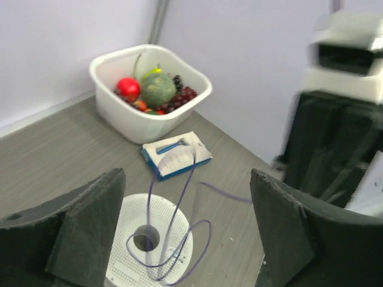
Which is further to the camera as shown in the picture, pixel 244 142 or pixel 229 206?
pixel 244 142

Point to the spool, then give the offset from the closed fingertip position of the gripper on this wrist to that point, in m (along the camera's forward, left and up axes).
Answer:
(138, 216), offset (0.348, 0.110, -0.133)

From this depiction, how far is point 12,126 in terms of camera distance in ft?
1.969

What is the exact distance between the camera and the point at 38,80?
60.5cm

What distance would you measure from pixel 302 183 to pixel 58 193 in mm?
530

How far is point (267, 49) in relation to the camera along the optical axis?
0.723 m

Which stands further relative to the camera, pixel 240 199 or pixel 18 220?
pixel 240 199

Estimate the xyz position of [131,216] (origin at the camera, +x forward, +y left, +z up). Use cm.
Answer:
(49.1, 12.7, -15.1)

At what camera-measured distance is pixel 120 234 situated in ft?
1.511

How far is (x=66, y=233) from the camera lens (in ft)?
0.257

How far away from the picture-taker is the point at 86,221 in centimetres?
9.4

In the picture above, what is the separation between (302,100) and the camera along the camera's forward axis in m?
0.191

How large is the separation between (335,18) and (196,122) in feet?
2.354

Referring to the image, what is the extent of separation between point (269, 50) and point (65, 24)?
0.571 meters

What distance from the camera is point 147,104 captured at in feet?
2.522

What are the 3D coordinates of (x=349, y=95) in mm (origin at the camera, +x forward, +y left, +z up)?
(183, -124, 39)

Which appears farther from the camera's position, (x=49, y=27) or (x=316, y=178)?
(x=49, y=27)

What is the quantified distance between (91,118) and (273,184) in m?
0.692
